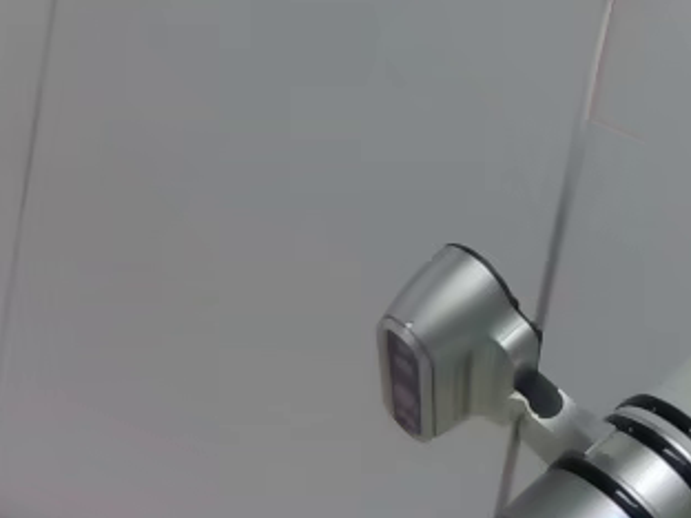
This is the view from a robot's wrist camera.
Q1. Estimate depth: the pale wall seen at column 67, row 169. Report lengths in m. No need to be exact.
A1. 0.97 meters

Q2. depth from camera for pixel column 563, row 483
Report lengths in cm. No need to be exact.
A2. 52 centimeters

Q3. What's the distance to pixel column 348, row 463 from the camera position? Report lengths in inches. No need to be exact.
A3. 35 inches

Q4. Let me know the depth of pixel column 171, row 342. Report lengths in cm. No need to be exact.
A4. 94 centimeters

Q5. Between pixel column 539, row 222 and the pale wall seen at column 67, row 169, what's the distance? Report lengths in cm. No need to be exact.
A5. 34 centimeters

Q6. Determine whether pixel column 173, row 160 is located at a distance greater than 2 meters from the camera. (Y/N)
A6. N

